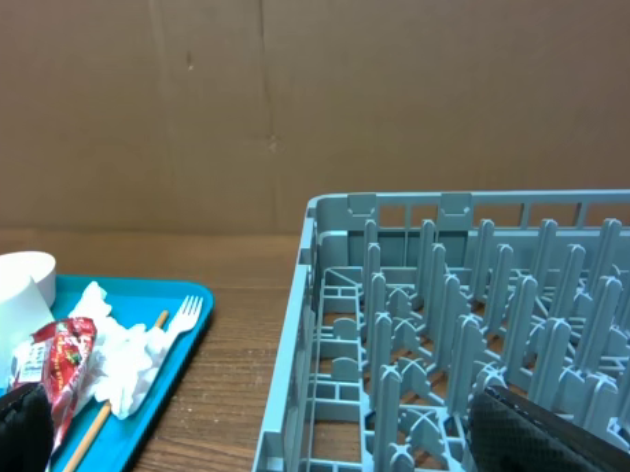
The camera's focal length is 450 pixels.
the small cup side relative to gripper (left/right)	left
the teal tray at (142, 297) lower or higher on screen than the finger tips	higher
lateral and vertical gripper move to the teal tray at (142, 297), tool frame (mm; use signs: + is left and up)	(+137, -191)
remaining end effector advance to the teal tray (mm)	361
